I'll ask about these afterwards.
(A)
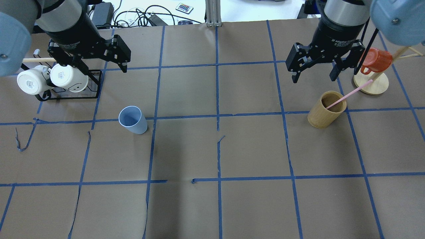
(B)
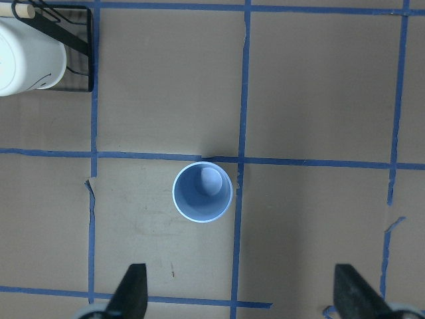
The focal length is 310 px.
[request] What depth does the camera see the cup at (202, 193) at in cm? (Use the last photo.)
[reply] 50.2 cm.
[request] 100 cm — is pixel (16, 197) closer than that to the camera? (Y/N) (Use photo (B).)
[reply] Y
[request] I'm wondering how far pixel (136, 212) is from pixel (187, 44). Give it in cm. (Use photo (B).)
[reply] My estimate is 28.4 cm.
